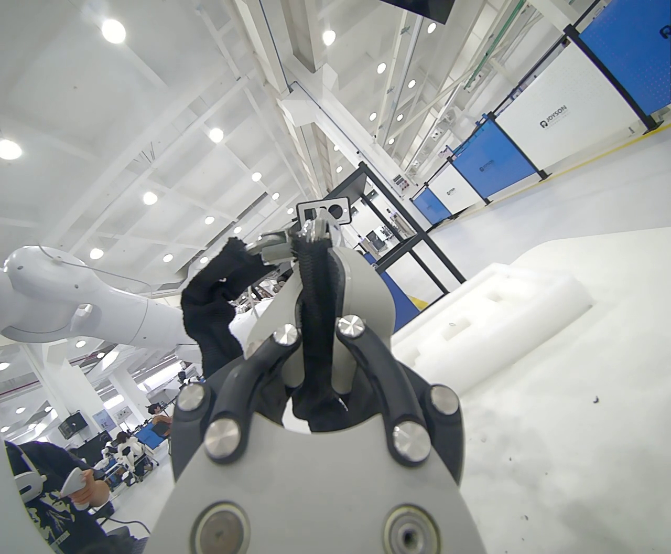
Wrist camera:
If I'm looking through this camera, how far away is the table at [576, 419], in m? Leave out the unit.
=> 0.19
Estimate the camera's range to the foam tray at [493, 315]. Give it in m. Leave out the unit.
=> 0.34
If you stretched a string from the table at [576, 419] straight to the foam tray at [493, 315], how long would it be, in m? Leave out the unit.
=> 0.17
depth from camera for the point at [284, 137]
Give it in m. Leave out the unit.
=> 5.69
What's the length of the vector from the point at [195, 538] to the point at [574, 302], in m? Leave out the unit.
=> 0.40
